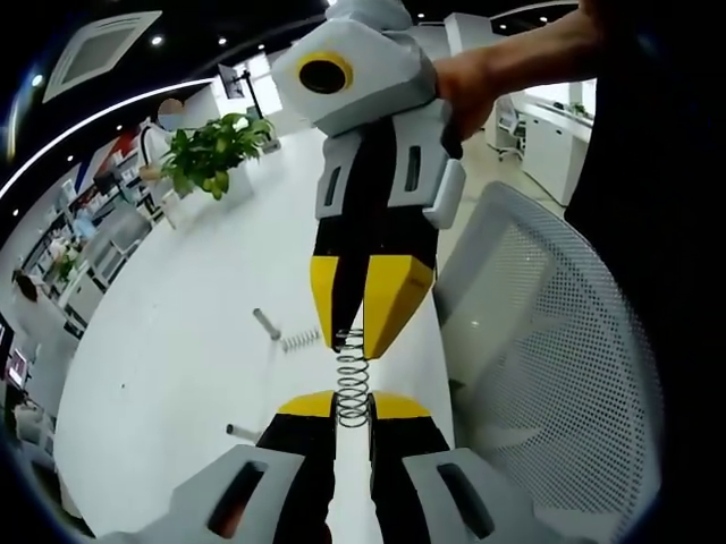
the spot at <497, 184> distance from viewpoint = 8 in
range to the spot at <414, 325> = 11 in
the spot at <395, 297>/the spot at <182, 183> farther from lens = The spot at <182, 183>
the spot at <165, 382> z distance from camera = 11 in
